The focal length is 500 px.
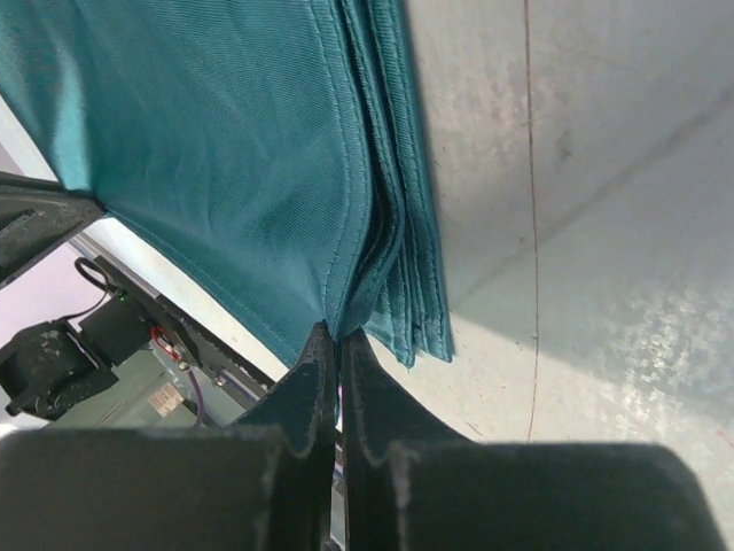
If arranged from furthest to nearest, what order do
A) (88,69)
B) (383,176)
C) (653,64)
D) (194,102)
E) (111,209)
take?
(111,209), (88,69), (194,102), (383,176), (653,64)

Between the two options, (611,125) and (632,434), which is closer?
(611,125)

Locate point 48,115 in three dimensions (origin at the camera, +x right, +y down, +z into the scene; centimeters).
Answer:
(-15.8, -7.9, 23.6)

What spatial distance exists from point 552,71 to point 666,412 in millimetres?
75

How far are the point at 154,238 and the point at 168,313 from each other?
228 millimetres

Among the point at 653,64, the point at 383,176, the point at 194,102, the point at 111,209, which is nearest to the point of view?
the point at 653,64

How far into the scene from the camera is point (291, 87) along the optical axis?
11.7 centimetres

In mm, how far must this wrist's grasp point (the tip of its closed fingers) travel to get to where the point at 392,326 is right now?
18

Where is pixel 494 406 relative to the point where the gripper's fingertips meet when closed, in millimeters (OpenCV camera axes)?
(48, 23, 5)

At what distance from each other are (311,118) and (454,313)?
63mm

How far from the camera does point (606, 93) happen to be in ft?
0.236

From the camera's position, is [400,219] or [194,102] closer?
[400,219]

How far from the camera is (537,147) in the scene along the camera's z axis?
0.280 feet

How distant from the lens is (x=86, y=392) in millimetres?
480

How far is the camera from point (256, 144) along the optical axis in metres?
0.146

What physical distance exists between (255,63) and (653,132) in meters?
0.090

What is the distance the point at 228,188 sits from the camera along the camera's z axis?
0.176 metres

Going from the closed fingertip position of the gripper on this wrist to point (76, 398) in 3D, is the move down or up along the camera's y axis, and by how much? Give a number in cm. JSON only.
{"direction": "down", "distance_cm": 10.5}

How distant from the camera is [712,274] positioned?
0.259 feet

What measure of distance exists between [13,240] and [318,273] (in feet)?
0.719

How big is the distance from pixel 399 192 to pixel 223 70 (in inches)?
2.49

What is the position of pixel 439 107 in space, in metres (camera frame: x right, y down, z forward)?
(0.014, -0.032, 0.094)

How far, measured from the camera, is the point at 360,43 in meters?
0.092

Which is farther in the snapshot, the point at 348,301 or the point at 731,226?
the point at 348,301

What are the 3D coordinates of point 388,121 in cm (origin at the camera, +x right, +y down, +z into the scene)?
(0.4, -3.2, 10.2)

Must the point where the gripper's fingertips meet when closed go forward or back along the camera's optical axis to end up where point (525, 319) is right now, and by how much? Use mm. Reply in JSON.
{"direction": "back", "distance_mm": 33}

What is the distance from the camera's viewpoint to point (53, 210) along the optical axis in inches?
10.65
